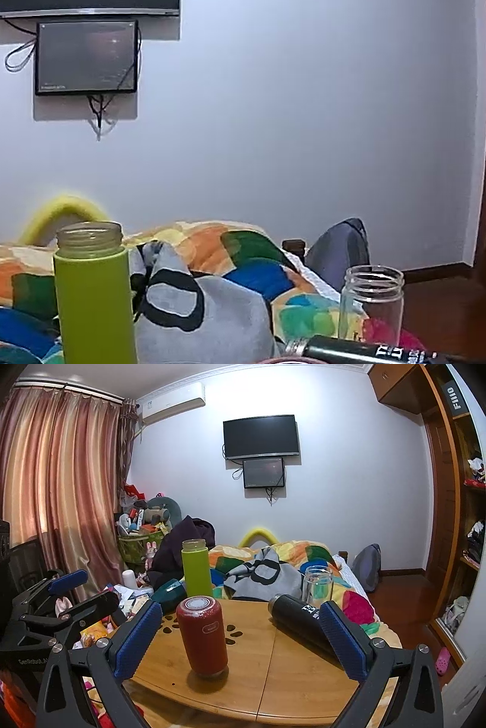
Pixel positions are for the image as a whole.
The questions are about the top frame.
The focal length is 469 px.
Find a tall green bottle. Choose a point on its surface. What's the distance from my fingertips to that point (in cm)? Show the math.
Where the fingertips would meet: pixel (216, 352), depth: about 13.1 cm
Tall green bottle: pixel (96, 332), depth: about 35.5 cm
Forward = object depth - fingertip depth = 35.5 - 13.1 = 22.4 cm
Right of the fingertips: about -9.4 cm
Down from the fingertips: about 4.6 cm
Straight-line distance = sqrt(forward^2 + right^2 + down^2) = sqrt(22.4^2 + (-9.4)^2 + 4.6^2) = 24.7 cm
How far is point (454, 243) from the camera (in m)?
2.50
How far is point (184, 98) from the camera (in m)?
1.89
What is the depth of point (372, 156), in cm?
220.5
